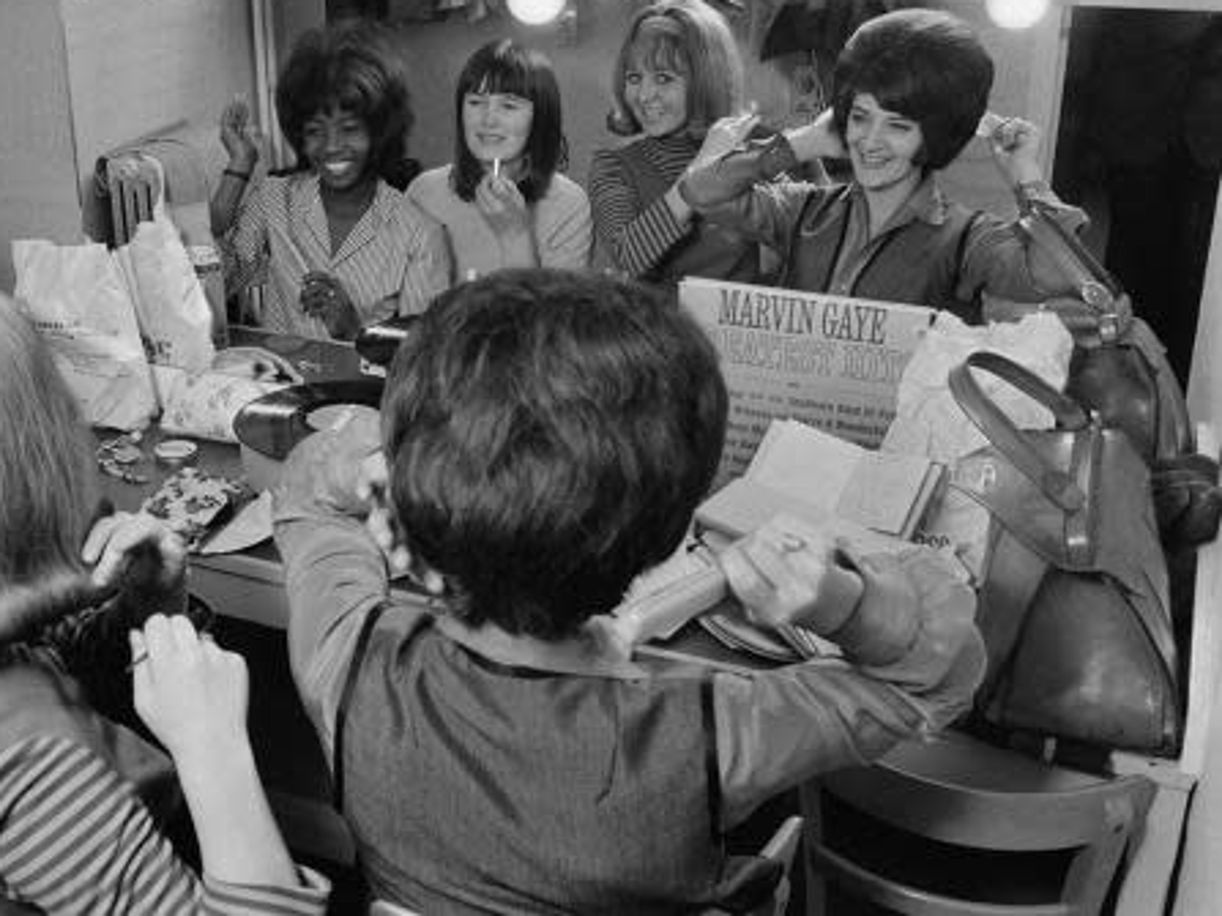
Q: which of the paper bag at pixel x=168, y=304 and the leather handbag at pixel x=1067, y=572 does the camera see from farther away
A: The paper bag
